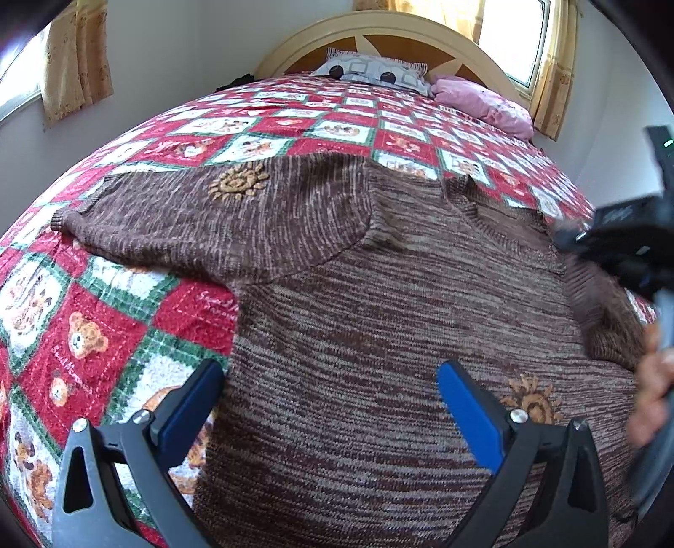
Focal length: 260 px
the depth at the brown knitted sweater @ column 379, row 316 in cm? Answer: 12.9 cm
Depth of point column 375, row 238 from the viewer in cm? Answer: 16.3 cm
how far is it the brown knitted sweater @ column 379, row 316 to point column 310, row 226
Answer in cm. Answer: 7.9 cm
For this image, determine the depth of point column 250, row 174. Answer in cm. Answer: 20.5 cm
